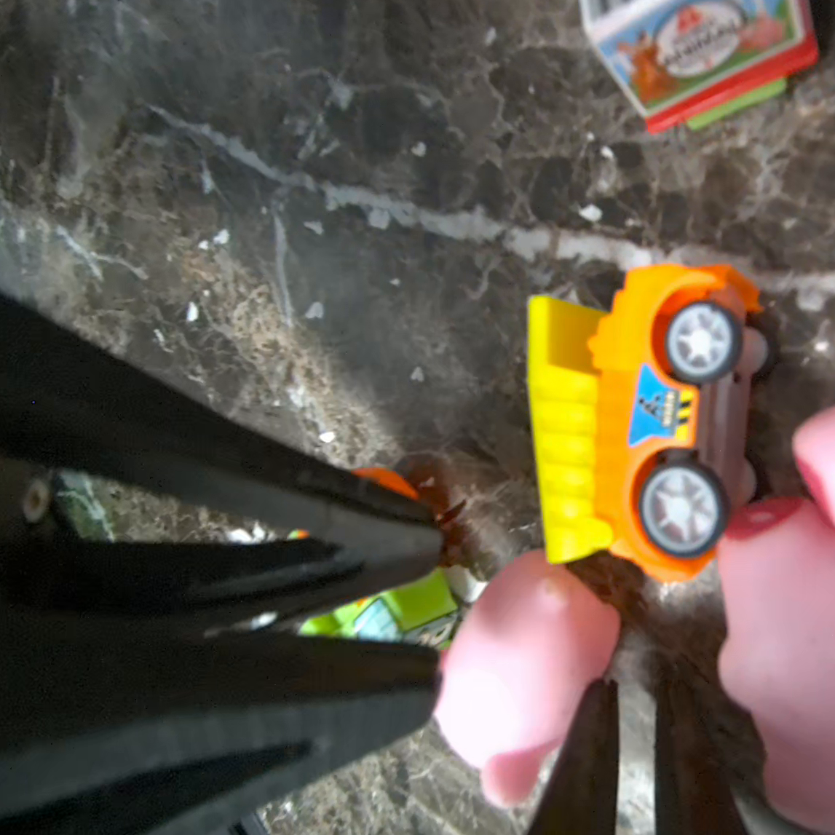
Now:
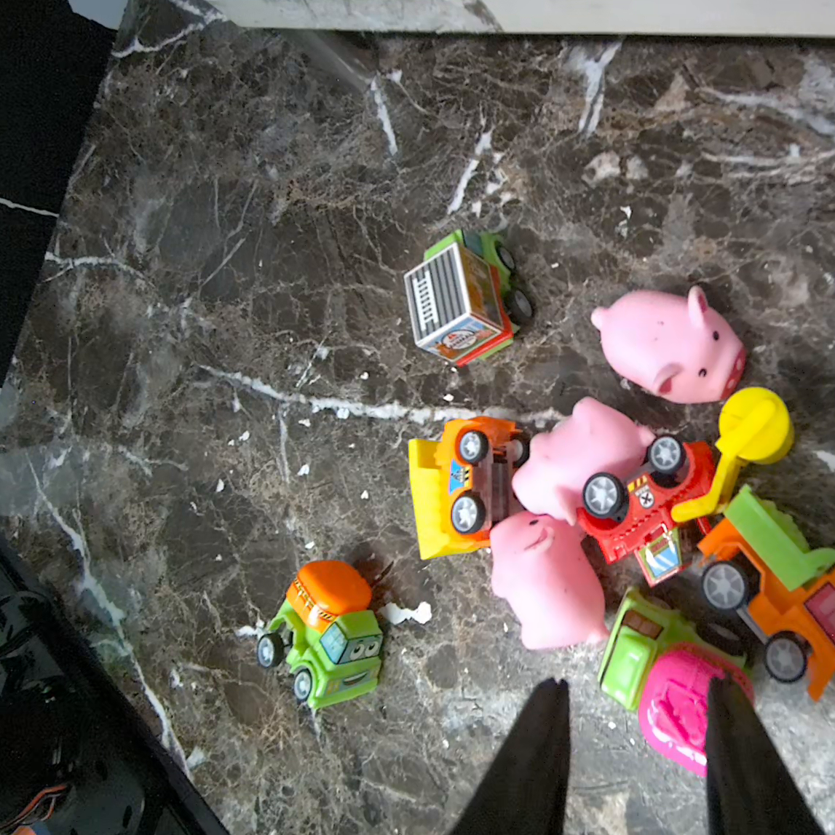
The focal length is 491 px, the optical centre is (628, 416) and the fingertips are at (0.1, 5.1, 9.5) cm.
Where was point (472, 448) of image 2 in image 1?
[702, 348]
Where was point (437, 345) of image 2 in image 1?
[638, 49]
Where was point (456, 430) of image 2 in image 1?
[658, 294]
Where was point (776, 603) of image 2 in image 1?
out of view
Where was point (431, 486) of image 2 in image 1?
[575, 411]
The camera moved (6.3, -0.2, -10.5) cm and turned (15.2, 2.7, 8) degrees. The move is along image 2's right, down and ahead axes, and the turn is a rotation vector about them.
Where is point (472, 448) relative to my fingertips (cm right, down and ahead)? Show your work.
Match in image 1: (702, 348)
Lens distortion: small
With the camera's turn undone = (702, 348) rotated by (-15.2, -2.7, -8) degrees = (677, 471)
Parallax in x = 677 − 472 = 205 px
Pixels from centre = 677 − 628 = 49 px
Depth = (focal length × move right − pixels from centre × move ahead) ÷ parallax = (491 × 6.3 − 49 × (-10.5)) ÷ 205 = (3093.3 − (-514.5)) ÷ 205 = 3607.8 ÷ 205 = 17.6 cm
Right of the camera = (x − centre x) × depth ÷ focal length = (472 − 628) × 17.6 ÷ 491 = -5.6 cm
Down from the camera = (y − centre y) × depth ÷ focal length = (448 − 416) × 17.6 ÷ 491 = 1.1 cm
Offset = (right, down, depth) − fingertips = (-5.6, 1.1, 17.6) − (0.1, 5.1, 9.5) = (-5.7, -4.0, 8.1) cm
Would the fingertips close on that exact spot? no
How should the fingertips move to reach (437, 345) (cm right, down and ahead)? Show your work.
Match in image 1: (638, 49)
Lens distortion: small
With the camera's turn undone = (638, 49) rotated by (-15.2, -2.7, -8) degrees = (579, 224)
Parallax in x = 579 − 437 = 142 px
Pixels from centre = 579 − 628 = -49 px
Depth = (focal length × move right − pixels from centre × move ahead) ÷ parallax = (491 × 6.3 − (-49) × (-10.5)) ÷ 142 = (3093.3 − 514.5) ÷ 142 = 2578.8 ÷ 142 = 18.2 cm
Right of the camera = (x − centre x) × depth ÷ focal length = (437 − 628) × 18.2 ÷ 491 = -7.1 cm
Down from the camera = (y − centre y) × depth ÷ focal length = (345 − 416) × 18.2 ÷ 491 = -2.6 cm
Offset = (right, down, depth) − fingertips = (-7.1, -2.6, 18.2) − (0.1, 5.1, 9.5) = (-7.2, -7.7, 8.7) cm
Would the fingertips close on that exact spot? no
